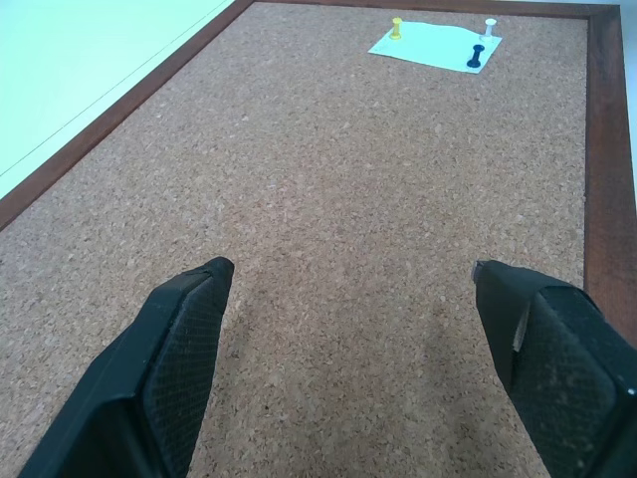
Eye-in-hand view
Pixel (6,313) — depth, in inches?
around 6.4 inches
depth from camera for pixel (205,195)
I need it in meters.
around 0.194 meters
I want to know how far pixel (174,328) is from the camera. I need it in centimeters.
around 6.9 centimeters
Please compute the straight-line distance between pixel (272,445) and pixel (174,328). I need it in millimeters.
around 71 millimeters
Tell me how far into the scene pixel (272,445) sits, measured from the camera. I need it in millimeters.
around 121 millimeters
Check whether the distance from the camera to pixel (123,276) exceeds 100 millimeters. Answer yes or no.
yes
